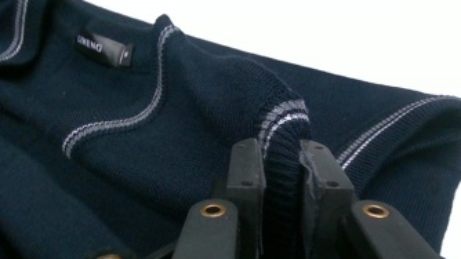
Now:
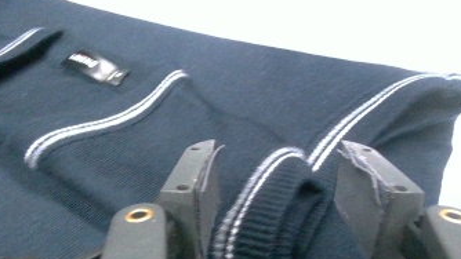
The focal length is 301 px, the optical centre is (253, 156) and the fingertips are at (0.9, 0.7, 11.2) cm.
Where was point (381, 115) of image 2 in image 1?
[399, 130]
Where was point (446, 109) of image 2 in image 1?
[460, 128]
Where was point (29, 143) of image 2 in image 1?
[66, 133]
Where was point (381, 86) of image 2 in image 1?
[399, 105]
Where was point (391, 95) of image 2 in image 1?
[408, 113]
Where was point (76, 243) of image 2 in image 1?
[108, 235]
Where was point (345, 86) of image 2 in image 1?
[365, 104]
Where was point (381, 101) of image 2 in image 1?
[399, 118]
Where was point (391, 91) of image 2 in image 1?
[408, 110]
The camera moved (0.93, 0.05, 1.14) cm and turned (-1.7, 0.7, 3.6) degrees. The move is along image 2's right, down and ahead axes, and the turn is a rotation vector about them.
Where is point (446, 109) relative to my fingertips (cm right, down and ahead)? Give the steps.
In image 1: (460, 128)
Lens distortion: small
Corrected for the turn = (460, 128) rotated by (1.7, -0.7, -3.6) degrees = (453, 106)
Parallax in x = 453 - 446 = 7 px, too small to triangulate
Depth by eye ≈ 17.7 cm
Right of the camera ≈ 11.5 cm
Down from the camera ≈ -2.8 cm
Offset = (right, down, depth) - fingertips = (11.5, -2.8, 17.7) - (0.9, 0.7, 11.2) = (10.6, -3.5, 6.5) cm
Would the fingertips close on that exact spot? no
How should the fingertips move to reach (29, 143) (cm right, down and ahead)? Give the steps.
In image 1: (66, 133)
Lens distortion: small
Corrected for the turn = (66, 133) rotated by (1.7, -0.7, -3.6) degrees = (59, 136)
Parallax in x = 59 - 29 = 30 px
Pixels from centre = 59 - 253 = -194 px
Depth = (focal length × move right - pixels from centre × move ahead) / parallax = (301 × 0.93 - (-194) × 1.14) / 30 = (279.93 - (-221.16)) / 30 = 501.09 / 30 = 16.7 cm
Right of the camera ≈ -12.6 cm
Down from the camera ≈ -0.7 cm
Offset = (right, down, depth) - fingertips = (-12.6, -0.7, 16.7) - (0.9, 0.7, 11.2) = (-13.5, -1.4, 5.5) cm
Would the fingertips close on that exact spot? no
